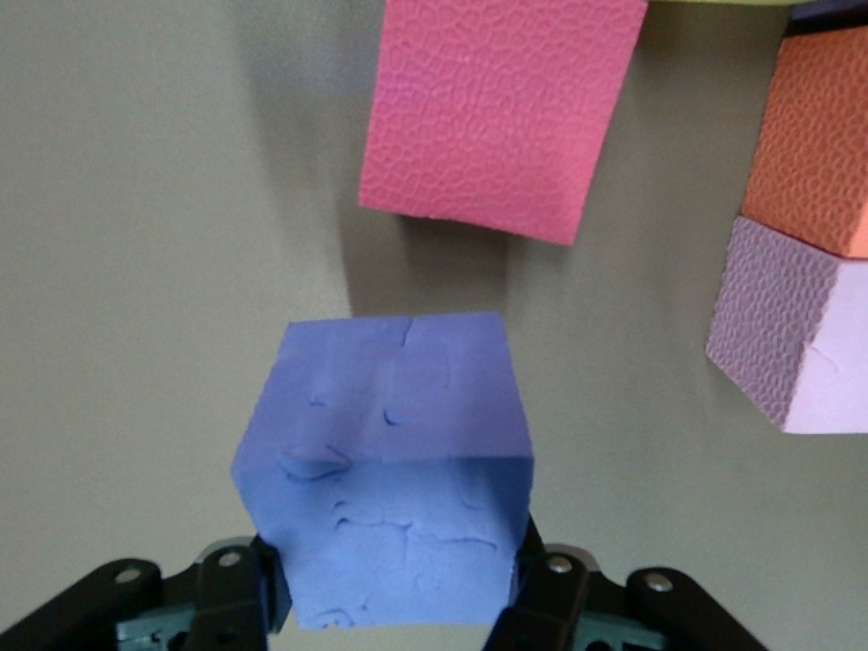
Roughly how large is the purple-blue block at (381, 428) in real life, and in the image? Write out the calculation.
True size ≈ 8.1 cm
Opposite edges: (380, 317), (385, 624)
Size in the image = √((385 − 380)² + (624 − 317)²) = 307 px
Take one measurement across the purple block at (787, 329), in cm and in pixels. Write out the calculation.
True size ≈ 6.4 cm
Opposite edges: (787, 236), (787, 431)
Size in the image = 431 − 236 = 195 px
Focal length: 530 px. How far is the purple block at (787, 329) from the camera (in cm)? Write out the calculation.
Depth = focal length × true size / size in the image = 530 × 6.4 / 195 = 17.4 cm
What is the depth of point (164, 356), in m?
0.222
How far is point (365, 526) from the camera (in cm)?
11.8
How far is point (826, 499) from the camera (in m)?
0.262
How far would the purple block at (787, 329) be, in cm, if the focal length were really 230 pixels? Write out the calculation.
Depth = focal length × true size / size in the image = 230 × 6.4 / 195 = 7.5 cm
